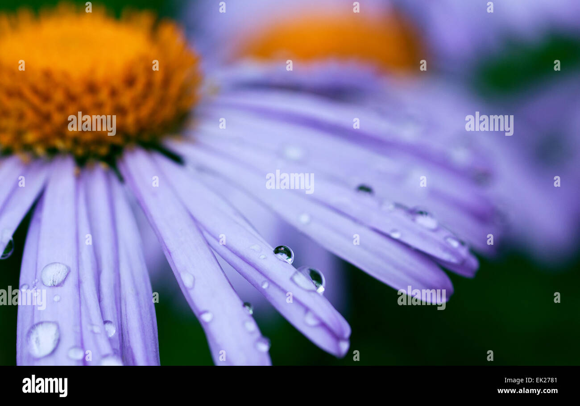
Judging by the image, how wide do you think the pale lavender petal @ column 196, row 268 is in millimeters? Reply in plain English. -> The real width of the pale lavender petal @ column 196, row 268 is roughly 3 millimeters.
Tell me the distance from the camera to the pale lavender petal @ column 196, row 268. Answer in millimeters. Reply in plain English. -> The picture puts the pale lavender petal @ column 196, row 268 at a depth of 62 millimeters.
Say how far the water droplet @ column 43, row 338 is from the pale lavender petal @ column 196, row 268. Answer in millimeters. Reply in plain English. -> Going straight from the water droplet @ column 43, row 338 to the pale lavender petal @ column 196, row 268 covers 11 millimeters.
